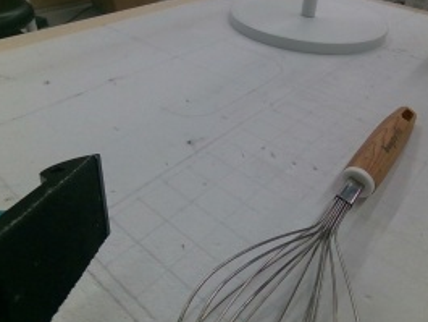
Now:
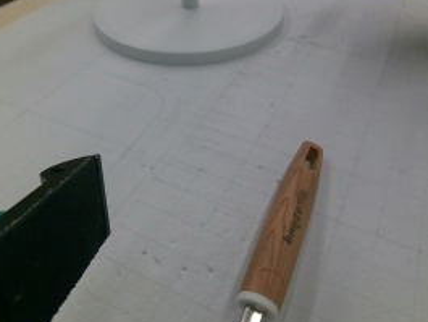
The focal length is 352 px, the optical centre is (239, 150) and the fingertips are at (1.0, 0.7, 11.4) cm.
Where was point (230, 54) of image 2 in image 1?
[339, 49]
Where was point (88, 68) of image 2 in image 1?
[223, 41]
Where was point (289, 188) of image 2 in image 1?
[389, 124]
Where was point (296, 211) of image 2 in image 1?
[393, 137]
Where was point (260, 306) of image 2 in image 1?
[361, 178]
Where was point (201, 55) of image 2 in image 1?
[315, 45]
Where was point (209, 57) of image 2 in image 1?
[321, 48]
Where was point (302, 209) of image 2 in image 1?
[398, 138]
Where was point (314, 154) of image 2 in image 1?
[408, 115]
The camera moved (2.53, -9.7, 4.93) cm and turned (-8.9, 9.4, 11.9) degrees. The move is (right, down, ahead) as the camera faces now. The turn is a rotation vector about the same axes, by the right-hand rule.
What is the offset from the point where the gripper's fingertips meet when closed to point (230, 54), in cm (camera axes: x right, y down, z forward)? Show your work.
Match in image 1: (339, 49)
Lens distortion: small
With the camera's turn undone = (339, 49) rotated by (8.9, -9.4, -11.9) degrees = (254, -23)
Disparity in y = -23 - 54 = -77 px
Pixels from centre = -23 - 150 = -173 px
Depth = (focal length * move down - pixels from centre * move ahead) / disparity = (352 * (-9.7) - (-173) * 4.93) / (-77) = (-3414.4 - (-852.89)) / (-77) = -2561.51 / (-77) = 33.3 cm
Right of the camera = (x - centre x) * depth / focal length = (230 - 239) * 33.3 / 352 = -0.9 cm
Down from the camera = (y - centre y) * depth / focal length = (54 - 150) * 33.3 / 352 = -9.1 cm
Offset = (right, down, depth) - fingertips = (-0.9, -9.1, 33.3) - (1.0, 0.7, 11.4) = (-1.9, -9.8, 21.9) cm
Between the fingers? no
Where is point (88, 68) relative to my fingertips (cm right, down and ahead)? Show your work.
Match in image 1: (223, 41)
Lens distortion: small
With the camera's turn undone = (223, 41) rotated by (8.9, -9.4, -11.9) degrees = (131, -14)
Disparity in y = -14 - 68 = -82 px
Pixels from centre = -14 - 150 = -164 px
Depth = (focal length * move down - pixels from centre * move ahead) / disparity = (352 * (-9.7) - (-164) * 4.93) / (-82) = (-3414.4 - (-808.52)) / (-82) = -2605.88 / (-82) = 31.8 cm
Right of the camera = (x - centre x) * depth / focal length = (88 - 239) * 31.8 / 352 = -13.6 cm
Down from the camera = (y - centre y) * depth / focal length = (68 - 150) * 31.8 / 352 = -7.4 cm
Offset = (right, down, depth) - fingertips = (-13.6, -7.4, 31.8) - (1.0, 0.7, 11.4) = (-14.6, -8.1, 20.4) cm
Between the fingers? no
